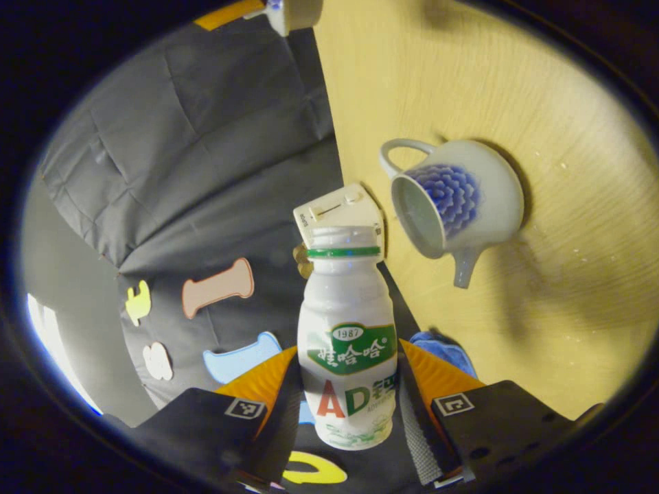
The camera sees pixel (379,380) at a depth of 9 centimetres.
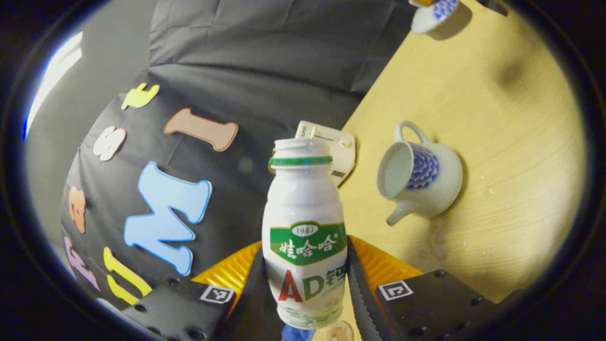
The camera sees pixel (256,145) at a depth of 62 centimetres.
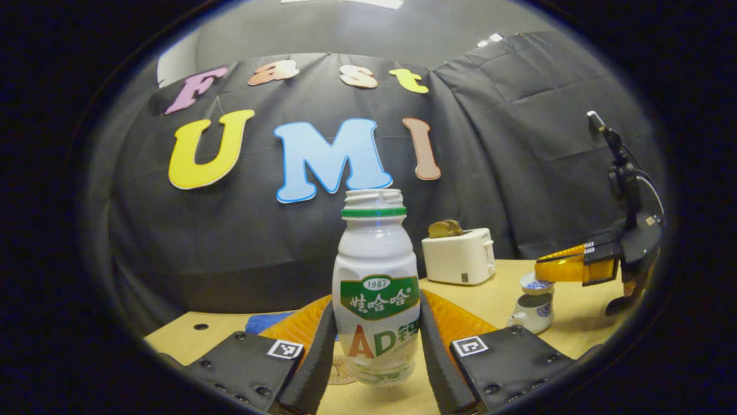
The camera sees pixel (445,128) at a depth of 79 centimetres.
